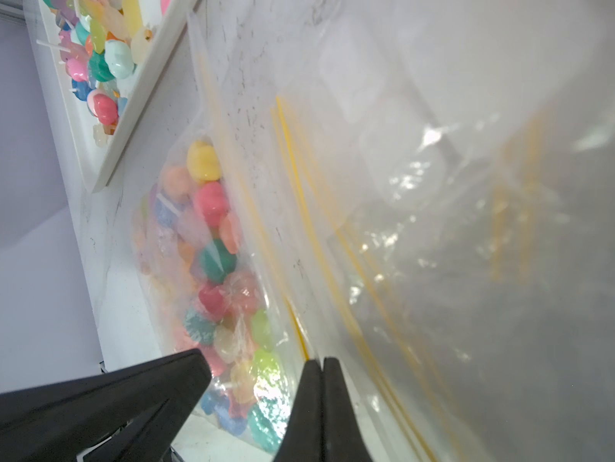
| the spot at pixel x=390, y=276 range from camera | 9 cm |
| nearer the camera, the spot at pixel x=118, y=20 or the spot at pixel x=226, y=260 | The spot at pixel x=226, y=260 |
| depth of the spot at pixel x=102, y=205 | 36 cm |
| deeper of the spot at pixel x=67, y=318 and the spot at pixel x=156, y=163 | The spot at pixel x=67, y=318 |
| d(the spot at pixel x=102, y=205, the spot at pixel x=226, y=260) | 31 cm |
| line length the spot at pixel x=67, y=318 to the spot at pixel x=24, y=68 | 49 cm |
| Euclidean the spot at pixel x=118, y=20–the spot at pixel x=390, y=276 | 26 cm |
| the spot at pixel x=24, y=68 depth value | 55 cm |
